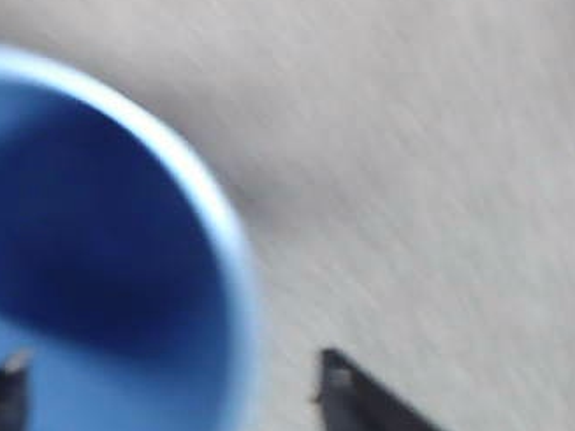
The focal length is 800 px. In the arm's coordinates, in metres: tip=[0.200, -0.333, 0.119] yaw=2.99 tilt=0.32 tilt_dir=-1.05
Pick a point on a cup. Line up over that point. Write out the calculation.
Cup: at (25, 201)
Going straight down, the gripper lands at: (251, 252)
Offset right in the image ~ -0.064 m
Offset up in the image ~ 0.014 m
Image right, in the arm's axes = (cos(yaw), sin(yaw)) = (cos(2.99), sin(2.99)) = (-0.989, 0.151)
Image up, in the arm's axes = (-sin(yaw), cos(yaw)) = (-0.151, -0.989)
Move = offset right * image right + offset up * image up = -0.064 * (-0.989, 0.151) + 0.014 * (-0.151, -0.989) = (0.061, -0.024) m
Target = tip + move = (0.200, -0.333) + (0.061, -0.024) = (0.261, -0.357) m
Distance to move = sqrt(0.061**2 + (-0.024)**2) = 0.066 m
Lined up before moving (within 0.02 m)? 0.066 >= 0.02, so no
